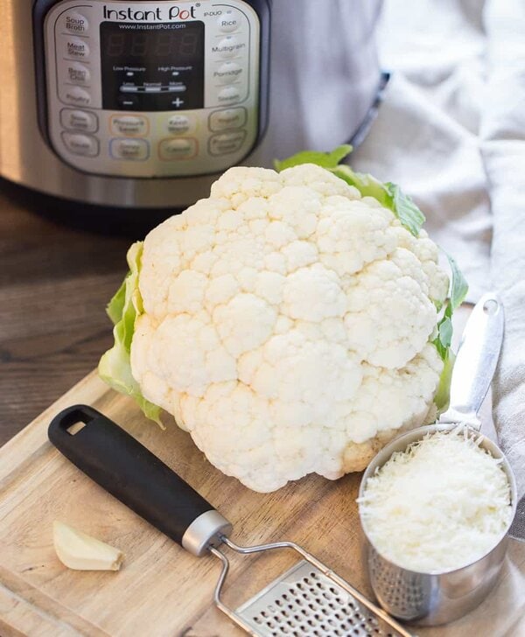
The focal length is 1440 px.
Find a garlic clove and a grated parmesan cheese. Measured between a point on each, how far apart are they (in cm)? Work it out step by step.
Garlic clove: pixel (84, 549), depth ≈ 69.3 cm
Grated parmesan cheese: pixel (437, 502), depth ≈ 67.1 cm
Difference across the image ≈ 16.9 cm
Depth difference = 69.3 - 67.1 = 2.2 cm
Total distance = √(difference across the image² + depth difference²) = √(16.9² + 2.2²) = 17.0 cm
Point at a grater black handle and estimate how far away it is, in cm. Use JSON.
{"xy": [136, 477], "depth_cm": 71.6}
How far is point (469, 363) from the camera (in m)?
0.775
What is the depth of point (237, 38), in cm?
80.0
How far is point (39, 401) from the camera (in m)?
0.803
